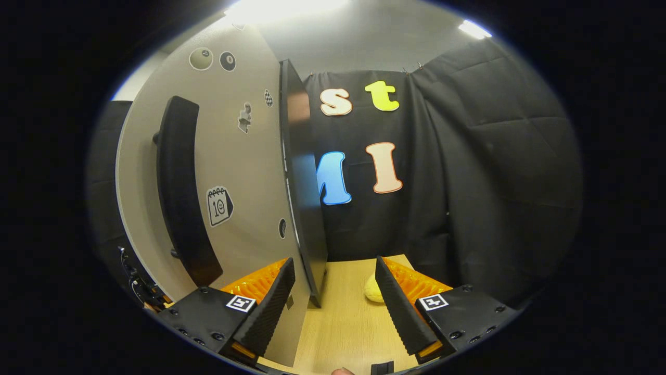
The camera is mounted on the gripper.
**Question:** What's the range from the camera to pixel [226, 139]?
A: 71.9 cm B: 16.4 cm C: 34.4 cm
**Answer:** B

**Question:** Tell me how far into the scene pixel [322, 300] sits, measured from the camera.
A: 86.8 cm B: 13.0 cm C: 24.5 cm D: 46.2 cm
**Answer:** D

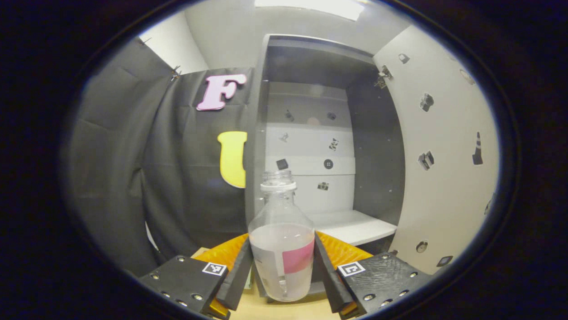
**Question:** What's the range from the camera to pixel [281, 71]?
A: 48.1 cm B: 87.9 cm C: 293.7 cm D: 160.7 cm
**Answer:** A

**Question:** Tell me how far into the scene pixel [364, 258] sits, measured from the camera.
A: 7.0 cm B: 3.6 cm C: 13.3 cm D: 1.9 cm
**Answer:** A

